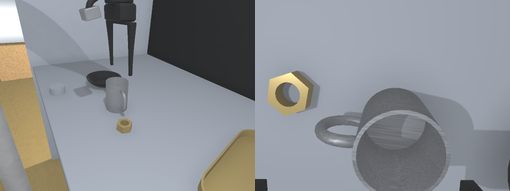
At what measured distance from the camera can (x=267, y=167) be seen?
28.9 centimetres

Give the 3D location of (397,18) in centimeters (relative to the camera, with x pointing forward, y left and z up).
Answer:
(26.0, -1.5, 7.5)

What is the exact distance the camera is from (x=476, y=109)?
277mm

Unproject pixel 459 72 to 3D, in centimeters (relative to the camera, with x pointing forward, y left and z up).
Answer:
(27.0, -7.7, 2.2)

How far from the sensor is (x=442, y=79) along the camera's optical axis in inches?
10.68

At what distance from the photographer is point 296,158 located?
0.942ft

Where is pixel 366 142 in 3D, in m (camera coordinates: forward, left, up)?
(0.253, 0.016, -0.046)

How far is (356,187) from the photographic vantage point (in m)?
0.29

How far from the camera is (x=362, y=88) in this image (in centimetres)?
27.3

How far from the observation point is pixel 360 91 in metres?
0.27

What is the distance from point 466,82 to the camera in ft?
0.89

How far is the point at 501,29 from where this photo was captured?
0.862 feet
